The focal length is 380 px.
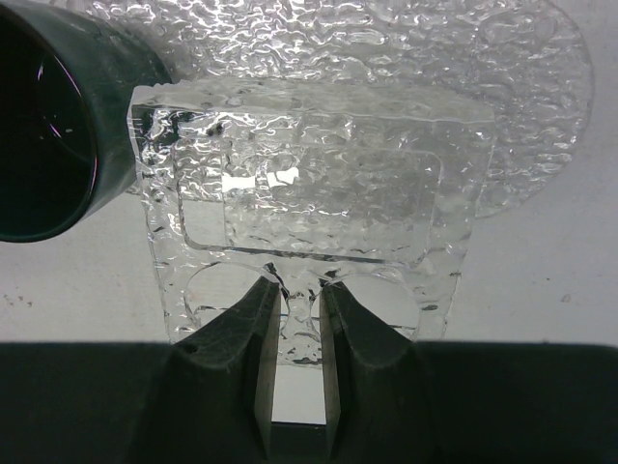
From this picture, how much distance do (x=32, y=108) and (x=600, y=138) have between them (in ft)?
0.986

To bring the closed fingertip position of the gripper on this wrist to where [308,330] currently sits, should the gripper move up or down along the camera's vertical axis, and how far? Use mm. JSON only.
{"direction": "down", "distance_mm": 18}

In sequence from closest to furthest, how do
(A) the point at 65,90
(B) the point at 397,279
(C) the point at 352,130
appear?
(C) the point at 352,130 → (B) the point at 397,279 → (A) the point at 65,90

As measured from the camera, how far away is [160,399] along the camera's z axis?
31 millimetres

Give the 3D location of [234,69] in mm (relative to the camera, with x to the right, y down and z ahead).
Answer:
(-38, -84, 198)

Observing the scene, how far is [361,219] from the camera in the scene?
11.4cm

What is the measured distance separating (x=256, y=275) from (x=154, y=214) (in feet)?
0.124

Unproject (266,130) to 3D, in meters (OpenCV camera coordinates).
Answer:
(-0.011, -0.027, 0.104)

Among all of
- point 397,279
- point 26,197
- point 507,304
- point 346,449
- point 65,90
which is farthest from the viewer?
point 507,304

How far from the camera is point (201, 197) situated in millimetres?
115

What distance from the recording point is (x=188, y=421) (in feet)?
0.126

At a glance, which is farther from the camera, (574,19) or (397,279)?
(574,19)

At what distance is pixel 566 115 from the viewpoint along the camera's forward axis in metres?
0.193

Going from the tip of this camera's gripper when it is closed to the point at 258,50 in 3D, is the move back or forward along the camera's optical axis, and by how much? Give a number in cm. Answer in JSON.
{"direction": "forward", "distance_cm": 4.4}

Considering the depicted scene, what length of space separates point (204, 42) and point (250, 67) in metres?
0.026

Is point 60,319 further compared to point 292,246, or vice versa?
point 60,319

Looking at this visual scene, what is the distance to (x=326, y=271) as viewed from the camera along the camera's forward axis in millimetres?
125

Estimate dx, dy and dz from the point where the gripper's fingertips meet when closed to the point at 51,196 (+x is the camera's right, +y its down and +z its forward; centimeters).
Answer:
(-11.5, -3.4, 2.4)

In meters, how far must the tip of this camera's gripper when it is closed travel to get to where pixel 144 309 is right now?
0.176

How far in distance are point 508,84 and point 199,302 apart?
179 mm

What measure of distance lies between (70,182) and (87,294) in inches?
4.67

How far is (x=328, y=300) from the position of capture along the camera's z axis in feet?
0.361

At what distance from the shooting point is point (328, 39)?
0.618 ft

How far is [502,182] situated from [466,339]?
11.3 centimetres

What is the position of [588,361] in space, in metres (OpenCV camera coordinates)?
(0.025, 0.011, 0.033)

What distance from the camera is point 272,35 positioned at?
0.622 feet

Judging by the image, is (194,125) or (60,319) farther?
(60,319)
